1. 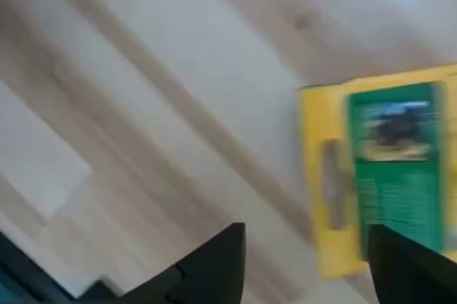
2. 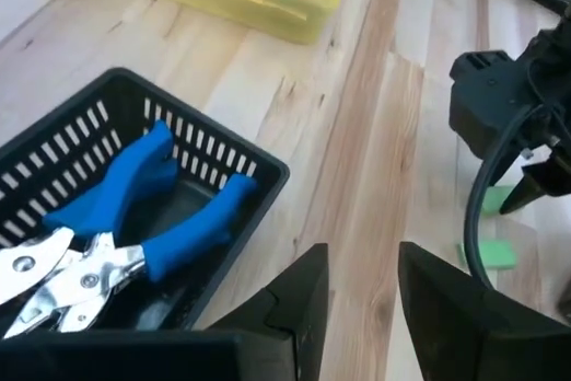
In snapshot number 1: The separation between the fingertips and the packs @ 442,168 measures 2.1 inches.
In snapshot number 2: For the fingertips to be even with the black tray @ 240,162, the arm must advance 4.3 inches.
